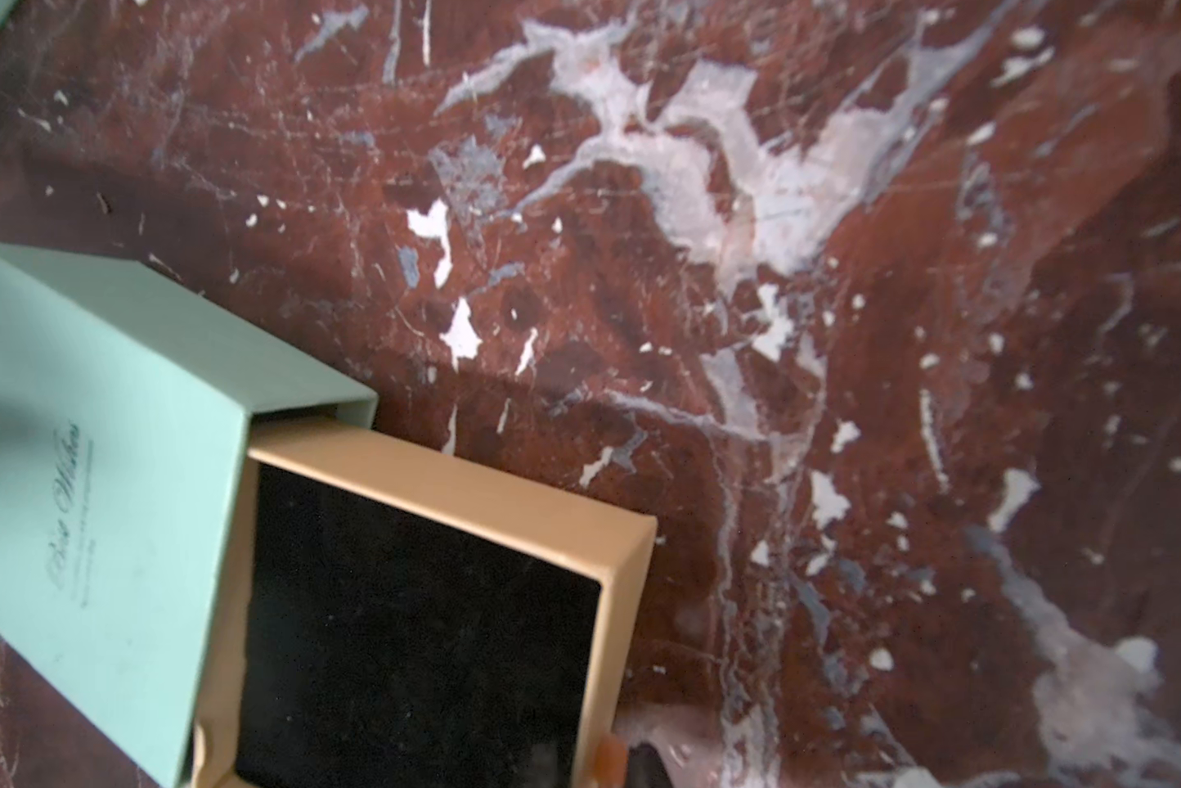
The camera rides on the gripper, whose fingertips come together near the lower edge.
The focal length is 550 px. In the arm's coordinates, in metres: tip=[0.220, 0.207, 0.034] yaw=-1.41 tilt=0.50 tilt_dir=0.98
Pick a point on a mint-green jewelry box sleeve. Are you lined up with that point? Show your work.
Mint-green jewelry box sleeve: at (121, 382)
Where the gripper would land: (596, 754)
Gap right in the picture ≈ -0.100 m
Gap up in the picture ≈ 0.060 m
Picture right, in the arm's axes = (cos(yaw), sin(yaw)) = (cos(-1.41), sin(-1.41)) = (0.160, -0.987)
Picture up, in the arm's axes = (-sin(yaw), cos(yaw)) = (0.987, 0.160)
Move = gap right × picture right + gap up × picture up = -0.100 × (0.160, -0.987) + 0.060 × (0.987, 0.160) = (0.043, 0.108) m
Target = tip + move = (0.220, 0.207) + (0.043, 0.108) = (0.263, 0.315) m
Distance to move = √(0.043² + 0.108²) = 0.116 m
Lined up (within 0.02 m)? 0.116 ≥ 0.02, so no
